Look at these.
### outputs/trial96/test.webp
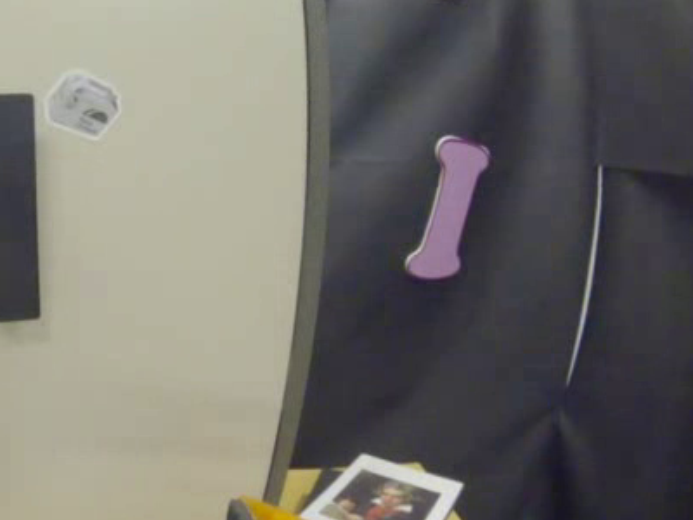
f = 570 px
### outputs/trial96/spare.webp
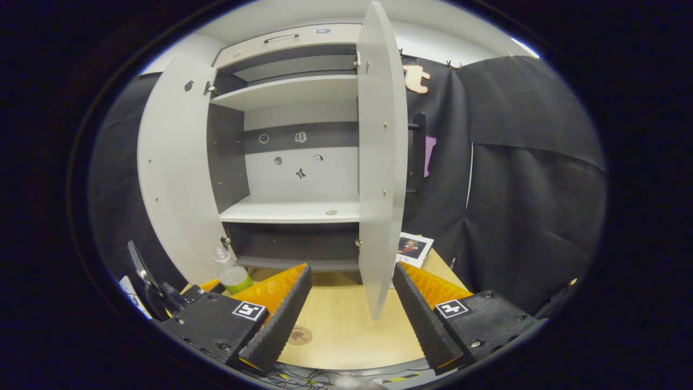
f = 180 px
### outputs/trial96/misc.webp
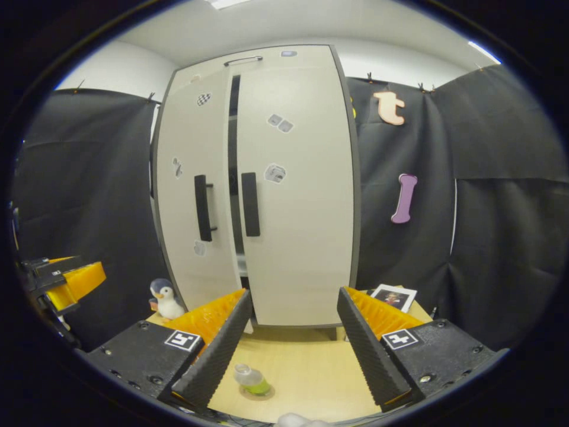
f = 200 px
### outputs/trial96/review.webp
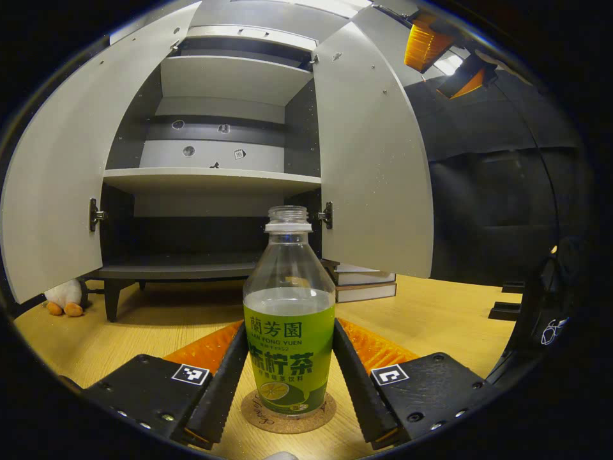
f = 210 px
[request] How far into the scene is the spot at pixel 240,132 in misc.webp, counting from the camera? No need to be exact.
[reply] approx. 372 millimetres
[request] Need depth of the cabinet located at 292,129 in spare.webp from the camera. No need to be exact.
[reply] approx. 643 millimetres
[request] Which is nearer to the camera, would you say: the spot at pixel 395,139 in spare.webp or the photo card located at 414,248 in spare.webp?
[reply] the spot at pixel 395,139 in spare.webp
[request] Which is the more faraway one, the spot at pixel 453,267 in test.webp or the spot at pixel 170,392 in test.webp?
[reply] the spot at pixel 453,267 in test.webp
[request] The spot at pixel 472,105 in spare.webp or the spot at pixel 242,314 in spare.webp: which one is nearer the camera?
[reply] the spot at pixel 242,314 in spare.webp
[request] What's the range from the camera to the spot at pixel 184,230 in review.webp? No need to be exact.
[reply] approx. 493 millimetres
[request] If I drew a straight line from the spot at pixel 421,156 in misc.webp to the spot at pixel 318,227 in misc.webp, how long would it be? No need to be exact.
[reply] approx. 885 millimetres
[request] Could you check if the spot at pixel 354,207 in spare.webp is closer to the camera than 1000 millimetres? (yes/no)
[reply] yes
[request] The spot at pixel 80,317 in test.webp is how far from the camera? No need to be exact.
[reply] approx. 343 millimetres
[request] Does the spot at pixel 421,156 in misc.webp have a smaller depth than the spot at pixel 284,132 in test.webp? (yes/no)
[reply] no
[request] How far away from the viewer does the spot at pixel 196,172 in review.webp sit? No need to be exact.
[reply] approx. 294 millimetres
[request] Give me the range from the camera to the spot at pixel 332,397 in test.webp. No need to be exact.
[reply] approx. 1083 millimetres
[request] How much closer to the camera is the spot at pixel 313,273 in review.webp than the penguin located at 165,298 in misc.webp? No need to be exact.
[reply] 435 millimetres
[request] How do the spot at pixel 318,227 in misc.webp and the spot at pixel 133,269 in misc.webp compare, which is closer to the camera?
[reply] the spot at pixel 318,227 in misc.webp
